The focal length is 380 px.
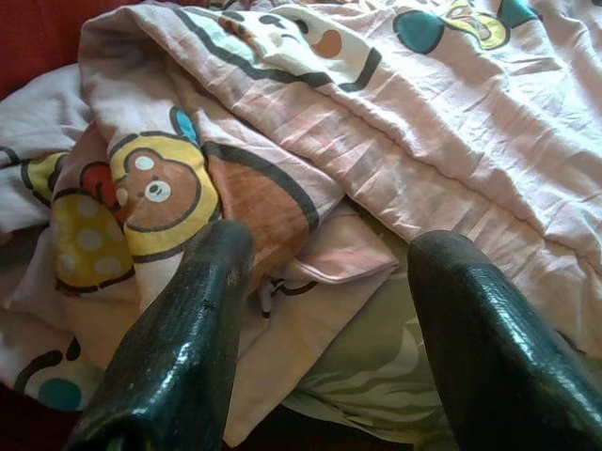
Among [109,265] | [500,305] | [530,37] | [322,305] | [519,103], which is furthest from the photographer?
[530,37]

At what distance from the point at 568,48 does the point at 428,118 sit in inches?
7.10

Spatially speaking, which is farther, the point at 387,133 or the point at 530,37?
the point at 530,37

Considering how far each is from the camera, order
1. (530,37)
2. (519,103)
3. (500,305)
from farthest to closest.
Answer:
1. (530,37)
2. (519,103)
3. (500,305)

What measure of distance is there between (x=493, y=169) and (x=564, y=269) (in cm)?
7.6

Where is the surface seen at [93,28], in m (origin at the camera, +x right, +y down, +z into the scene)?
(-0.136, -0.130, 0.245)

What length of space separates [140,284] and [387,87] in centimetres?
21.7

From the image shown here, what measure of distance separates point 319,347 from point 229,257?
19.7 centimetres

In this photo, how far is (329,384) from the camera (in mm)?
305

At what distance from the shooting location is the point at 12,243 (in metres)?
0.260

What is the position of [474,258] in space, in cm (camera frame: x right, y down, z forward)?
(3.6, 0.7, 7.7)

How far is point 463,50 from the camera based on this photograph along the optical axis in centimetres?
32.9

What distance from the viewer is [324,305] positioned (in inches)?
9.96

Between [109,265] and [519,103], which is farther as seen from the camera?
[519,103]

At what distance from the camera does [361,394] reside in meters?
0.313

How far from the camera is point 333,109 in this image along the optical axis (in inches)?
10.31

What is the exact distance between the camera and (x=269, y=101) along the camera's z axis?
252mm

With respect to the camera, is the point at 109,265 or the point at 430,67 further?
the point at 430,67

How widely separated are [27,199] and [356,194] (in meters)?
0.225

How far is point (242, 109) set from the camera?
0.247m

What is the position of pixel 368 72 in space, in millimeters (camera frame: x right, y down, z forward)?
(51, -117, 285)

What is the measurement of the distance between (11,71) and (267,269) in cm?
28.5

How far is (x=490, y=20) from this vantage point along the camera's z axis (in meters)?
0.358
